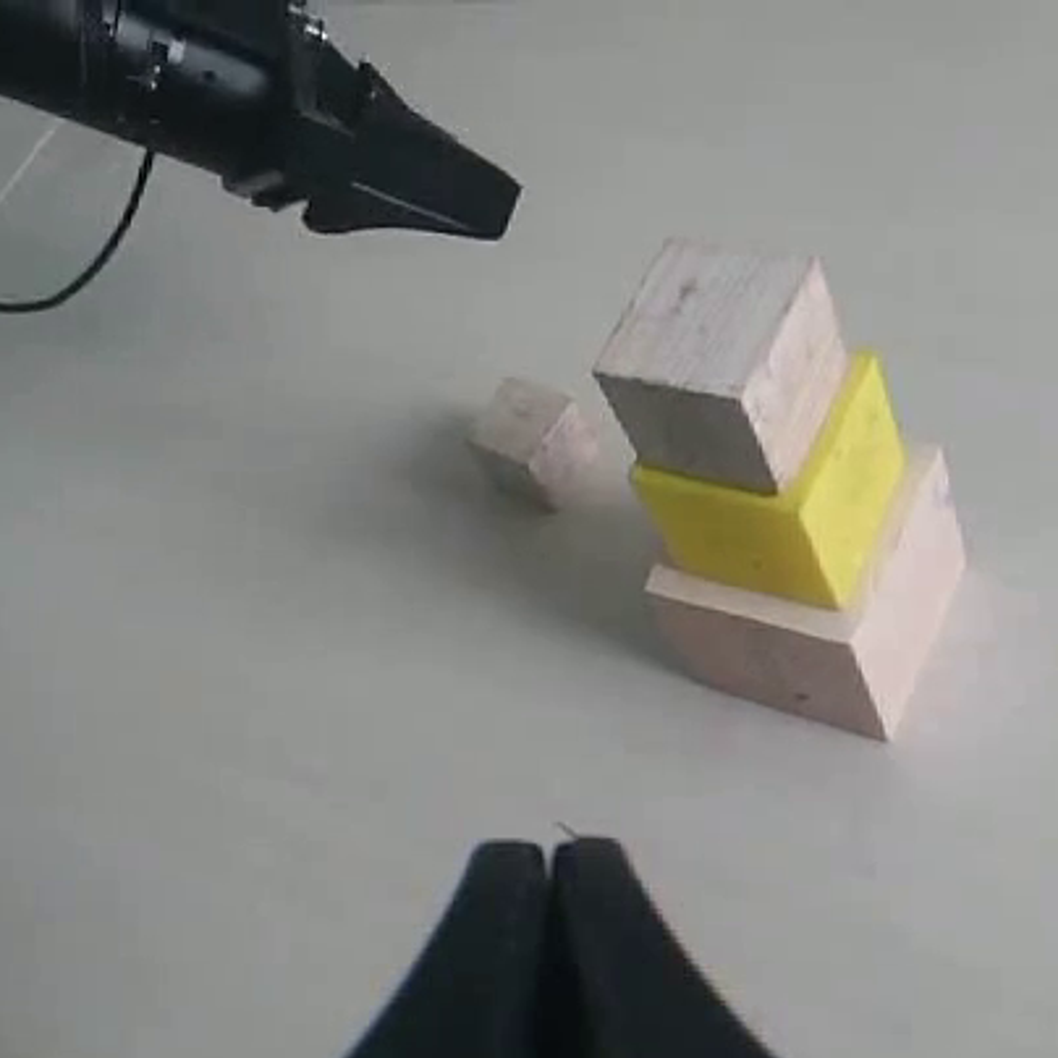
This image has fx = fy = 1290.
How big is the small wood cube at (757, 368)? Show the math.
True span ≈ 7.1 cm
Edges: (613, 335), (838, 387)
Span in the image = sqrt((838 - 613)^2 + (387 - 335)^2) = 231 px
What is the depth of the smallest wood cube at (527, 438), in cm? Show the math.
True span ≈ 5.3 cm
Edges: (484, 412), (582, 472)
Span in the image = sqrt((582 - 484)^2 + (472 - 412)^2) = 115 px
Depth = focal length * true span / span in the image = 1290 * 5.3 / 115 = 59.5 cm
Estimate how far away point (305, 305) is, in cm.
74.2
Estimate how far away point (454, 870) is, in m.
0.521
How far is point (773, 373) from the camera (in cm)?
35.5
